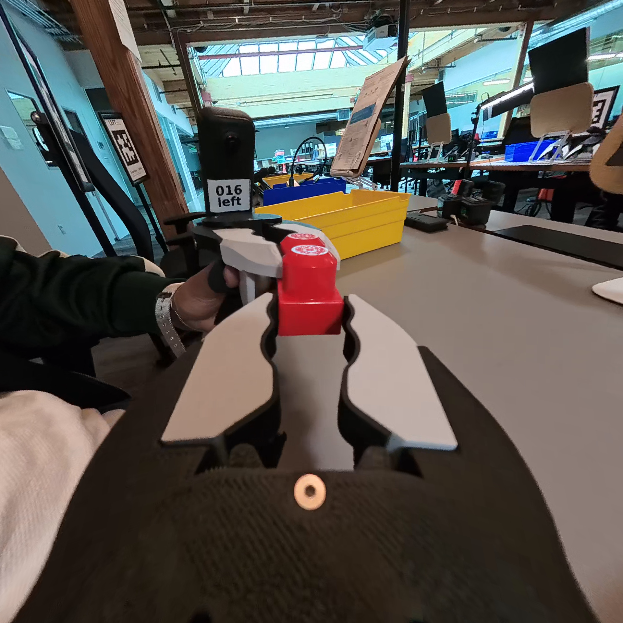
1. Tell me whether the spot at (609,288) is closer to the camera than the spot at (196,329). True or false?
False.
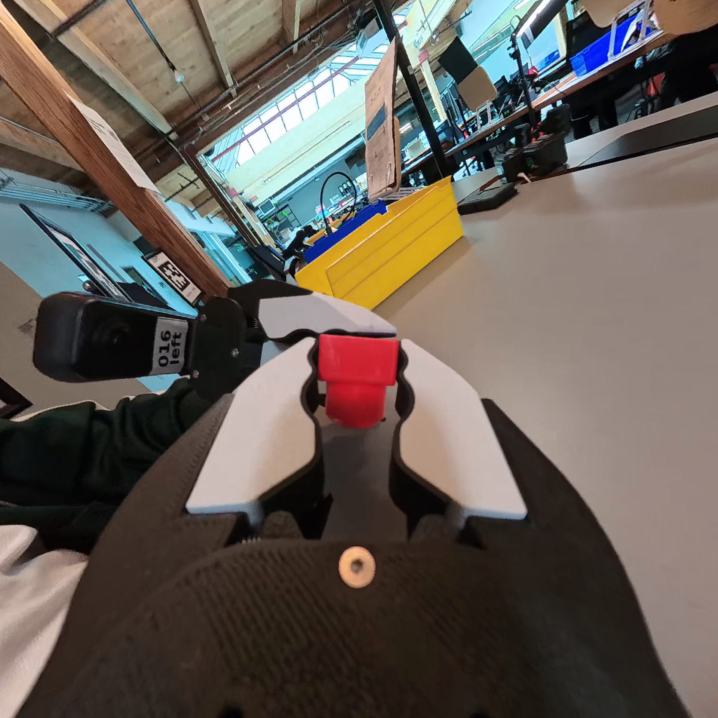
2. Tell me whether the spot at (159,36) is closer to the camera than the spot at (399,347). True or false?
False.
